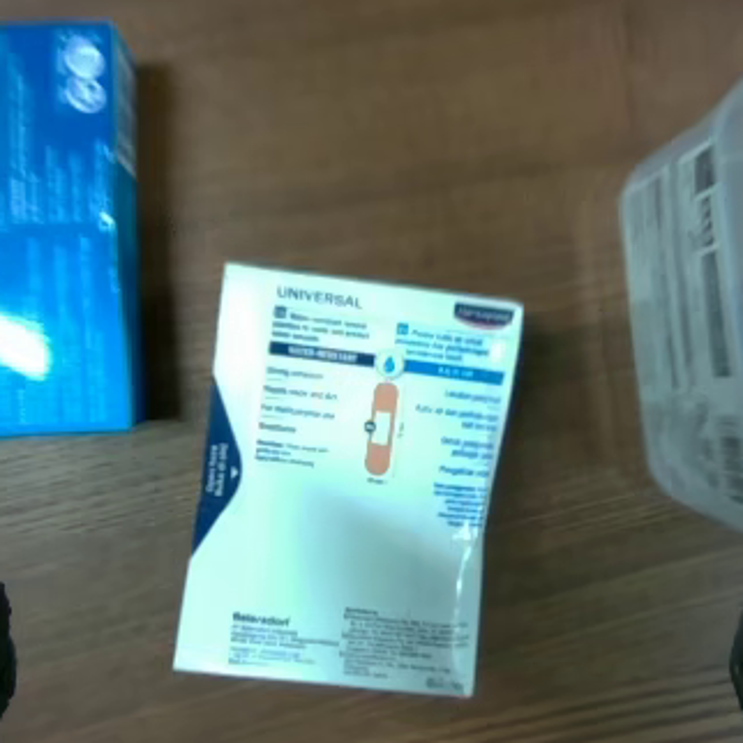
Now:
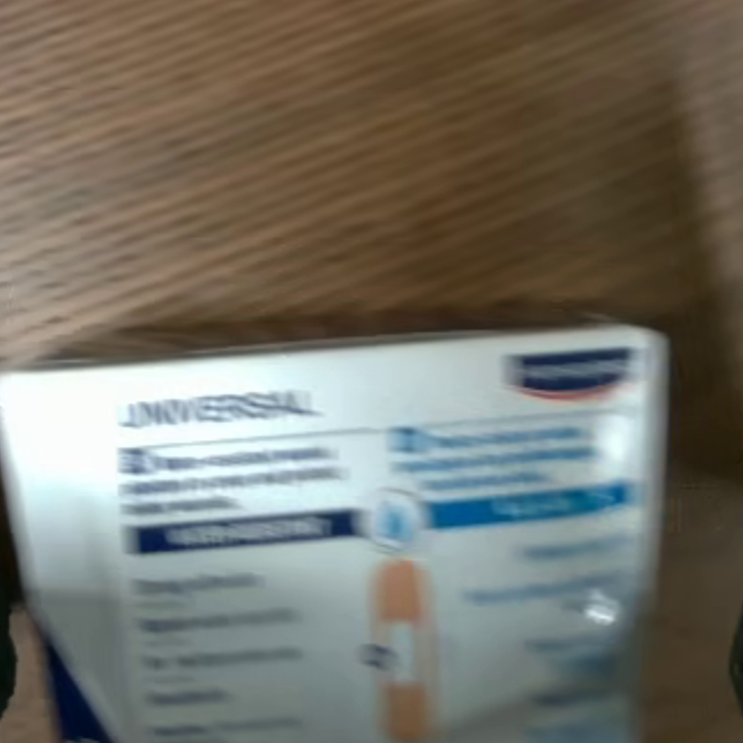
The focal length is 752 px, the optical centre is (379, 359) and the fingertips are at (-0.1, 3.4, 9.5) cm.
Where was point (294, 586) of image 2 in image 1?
[339, 384]
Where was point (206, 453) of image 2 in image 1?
[313, 315]
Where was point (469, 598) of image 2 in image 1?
[418, 408]
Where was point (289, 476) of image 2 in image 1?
[349, 333]
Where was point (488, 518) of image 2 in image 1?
[433, 372]
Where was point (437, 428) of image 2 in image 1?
[417, 327]
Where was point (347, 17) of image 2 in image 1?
[407, 152]
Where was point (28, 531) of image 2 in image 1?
[223, 333]
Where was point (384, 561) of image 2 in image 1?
[382, 381]
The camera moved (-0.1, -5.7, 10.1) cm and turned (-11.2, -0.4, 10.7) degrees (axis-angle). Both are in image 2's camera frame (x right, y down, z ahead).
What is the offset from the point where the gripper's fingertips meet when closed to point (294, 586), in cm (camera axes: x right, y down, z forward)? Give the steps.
Same point in image 1: (339, 384)
Lens distortion: small
With the camera's turn undone = (339, 384) rotated by (11.2, 0.4, -10.7) degrees = (335, 243)
Parallax in y = 243 - 586 = -343 px
Pixels from centre = 243 - 359 = -116 px
Depth = (focal length * move down - pixels from centre * move ahead) / parallax = (752 * (-5.7) - (-116) * 10.1) / (-343) = (-4286.4 - (-1171.6)) / (-343) = -3114.8 / (-343) = 9.1 cm
Right of the camera = (x - centre x) * depth / focal length = (294 - 379) * 9.1 / 752 = -1.0 cm
Down from the camera = (y - centre y) * depth / focal length = (586 - 359) * 9.1 / 752 = 2.7 cm
From the fingertips = (right, down, depth) - fingertips = (-1.0, 2.7, 9.1) - (-0.1, 3.4, 9.5) = (-0.9, -0.7, -0.4) cm
Would closing now pinch that exact spot? yes
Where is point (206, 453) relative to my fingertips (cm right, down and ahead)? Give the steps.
Same point in image 1: (313, 315)
Lens distortion: small
With the camera's turn undone = (313, 315) rotated by (11.2, 0.4, -10.7) degrees = (295, 178)
Parallax in y = 178 - 453 = -275 px
Pixels from centre = 178 - 359 = -181 px
Depth = (focal length * move down - pixels from centre * move ahead) / parallax = (752 * (-5.7) - (-181) * 10.1) / (-275) = (-4286.4 - (-1828.1)) / (-275) = -2458.3 / (-275) = 8.9 cm
Right of the camera = (x - centre x) * depth / focal length = (206 - 379) * 8.9 / 752 = -2.0 cm
Down from the camera = (y - centre y) * depth / focal length = (453 - 359) * 8.9 / 752 = 1.1 cm
From the fingertips = (right, down, depth) - fingertips = (-2.0, 1.1, 8.9) - (-0.1, 3.4, 9.5) = (-1.9, -2.3, -0.6) cm
Would closing now pinch that exact spot? no
